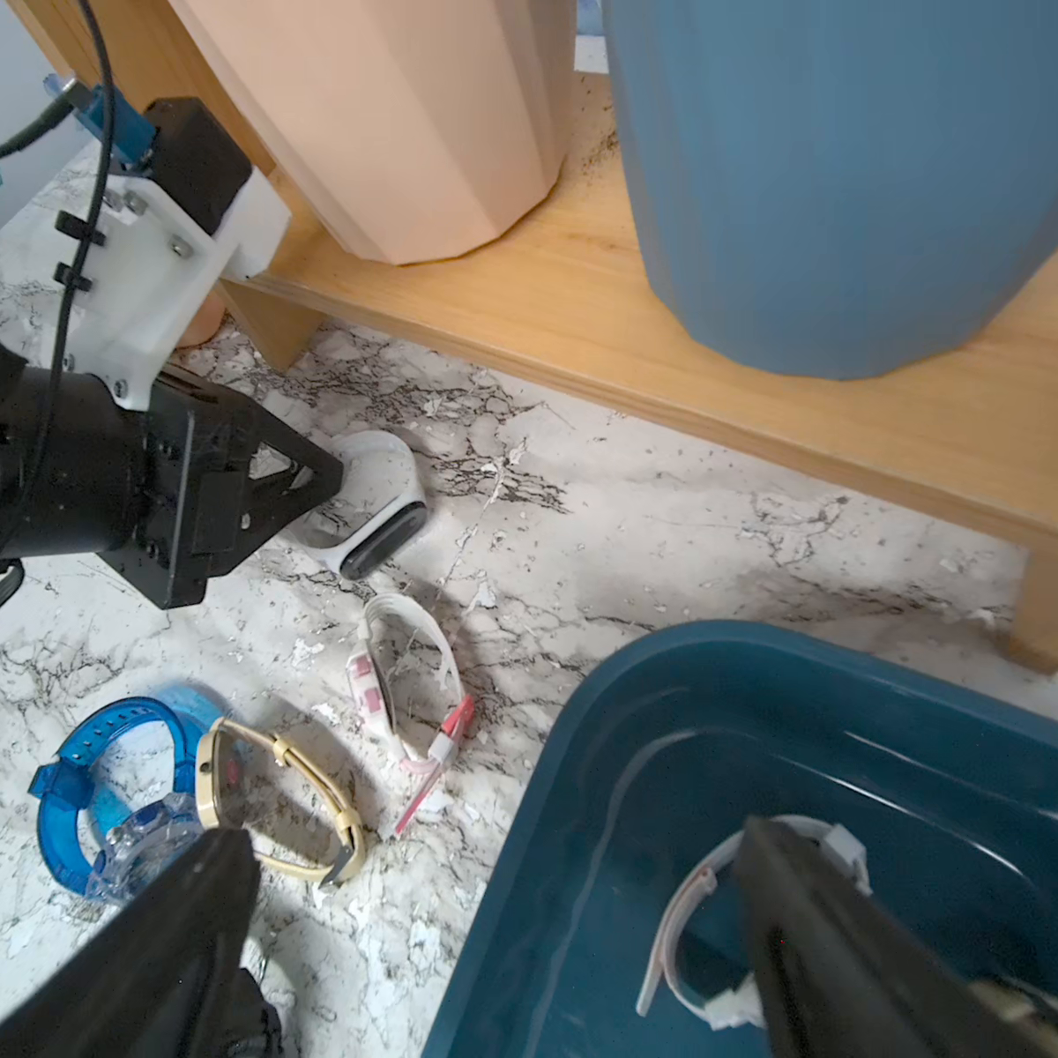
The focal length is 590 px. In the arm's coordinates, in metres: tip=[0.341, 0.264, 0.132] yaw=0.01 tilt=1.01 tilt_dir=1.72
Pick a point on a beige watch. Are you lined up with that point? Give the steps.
Beige watch: at (217, 765)
Going straight down, the gripper lands at: (531, 876)
Error right in the picture ~ -0.117 m
Error up in the picture ~ 0.033 m
Picture right, in the arm's axes = (cos(yaw), sin(yaw)) = (cos(0.01), sin(0.01)) = (1.000, 0.010)
Picture up, in the arm's axes = (-sin(yaw), cos(yaw)) = (-0.010, 1.000)
Move = error right * picture right + error up * picture up = -0.117 * (1.000, 0.010) + 0.033 * (-0.010, 1.000) = (-0.117, 0.032) m
Target = tip + move = (0.341, 0.264) + (-0.117, 0.032) = (0.224, 0.296) m
Length of the move = sqrt((-0.117)**2 + 0.032**2) = 0.121 m
Lined up (within 0.02 m)? 0.121 >= 0.02, so no
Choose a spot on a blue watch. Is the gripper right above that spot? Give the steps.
Blue watch: at (63, 787)
Going straight down, the gripper lands at: (531, 876)
Error right in the picture ~ -0.196 m
Error up in the picture ~ 0.030 m
Picture right, in the arm's axes = (cos(yaw), sin(yaw)) = (cos(0.01), sin(0.01)) = (1.000, 0.010)
Picture up, in the arm's axes = (-sin(yaw), cos(yaw)) = (-0.010, 1.000)
Move = error right * picture right + error up * picture up = -0.196 * (1.000, 0.010) + 0.030 * (-0.010, 1.000) = (-0.196, 0.028) m
Target = tip + move = (0.341, 0.264) + (-0.196, 0.028) = (0.145, 0.292) m
Length of the move = sqrt((-0.196)**2 + 0.028**2) = 0.198 m
Lined up (within 0.02 m)? 0.198 >= 0.02, so no
